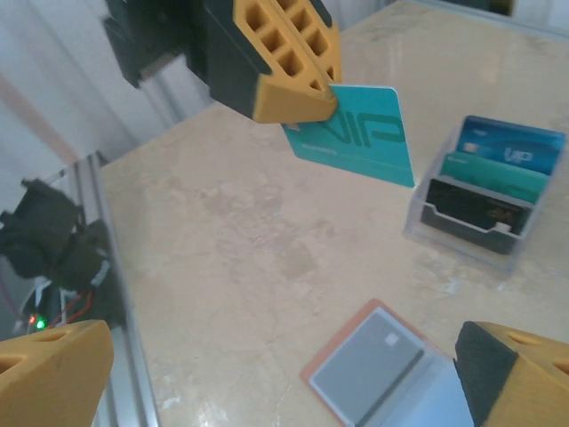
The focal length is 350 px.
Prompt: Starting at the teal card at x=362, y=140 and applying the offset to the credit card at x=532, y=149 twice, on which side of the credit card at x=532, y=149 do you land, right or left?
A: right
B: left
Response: A

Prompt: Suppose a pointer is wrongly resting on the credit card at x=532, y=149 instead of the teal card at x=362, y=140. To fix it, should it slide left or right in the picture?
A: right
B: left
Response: B

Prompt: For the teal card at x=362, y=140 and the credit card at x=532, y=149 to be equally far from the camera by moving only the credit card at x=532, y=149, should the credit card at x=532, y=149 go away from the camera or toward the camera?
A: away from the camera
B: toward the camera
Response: B

